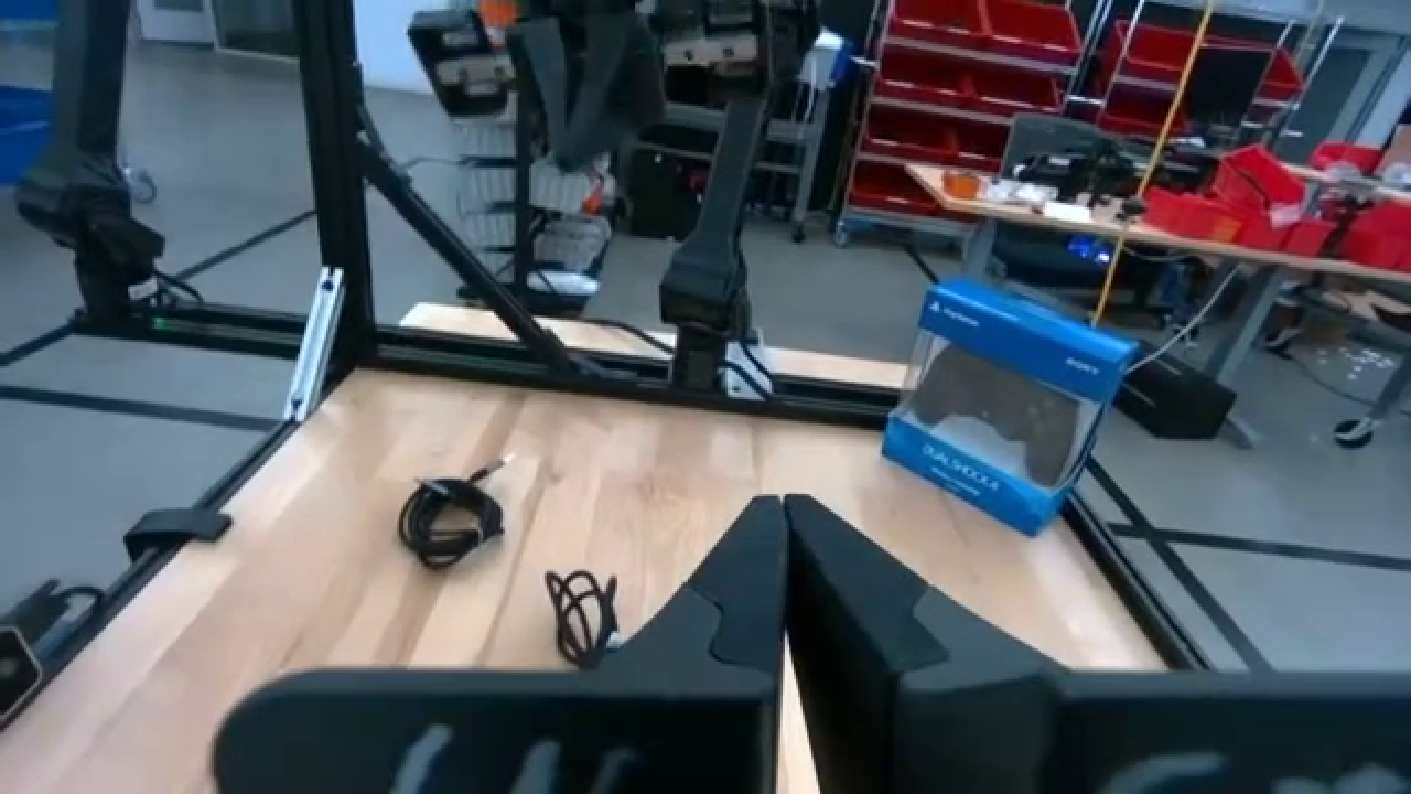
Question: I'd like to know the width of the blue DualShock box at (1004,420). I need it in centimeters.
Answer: 17.2 centimeters

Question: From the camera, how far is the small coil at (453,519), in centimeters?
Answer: 55.1 centimeters

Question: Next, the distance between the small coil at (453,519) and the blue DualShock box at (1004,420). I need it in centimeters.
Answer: 48.6 centimeters

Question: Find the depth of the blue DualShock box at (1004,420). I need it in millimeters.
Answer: 645 millimeters

